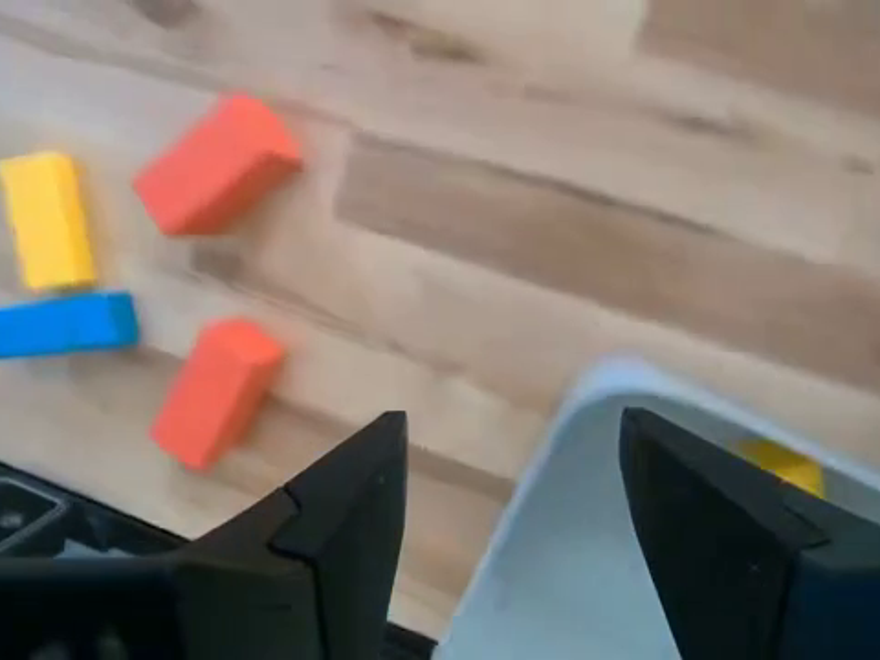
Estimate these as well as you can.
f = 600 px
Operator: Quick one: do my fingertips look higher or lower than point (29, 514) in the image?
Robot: higher
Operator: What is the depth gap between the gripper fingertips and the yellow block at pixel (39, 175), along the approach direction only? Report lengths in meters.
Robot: 0.183 meters
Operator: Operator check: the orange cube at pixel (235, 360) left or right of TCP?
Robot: left
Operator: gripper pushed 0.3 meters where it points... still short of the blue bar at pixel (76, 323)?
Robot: no
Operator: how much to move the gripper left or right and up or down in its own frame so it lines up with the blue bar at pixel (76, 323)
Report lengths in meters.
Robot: left: 0.195 meters; down: 0.039 meters
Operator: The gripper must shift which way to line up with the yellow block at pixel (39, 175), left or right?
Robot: left
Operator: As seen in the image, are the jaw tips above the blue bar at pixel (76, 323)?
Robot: no
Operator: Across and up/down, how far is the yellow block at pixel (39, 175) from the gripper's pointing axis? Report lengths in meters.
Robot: left: 0.206 meters; up: 0.028 meters
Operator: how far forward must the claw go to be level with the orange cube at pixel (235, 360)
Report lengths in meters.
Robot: 0.138 meters
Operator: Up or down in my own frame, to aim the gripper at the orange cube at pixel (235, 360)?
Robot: down
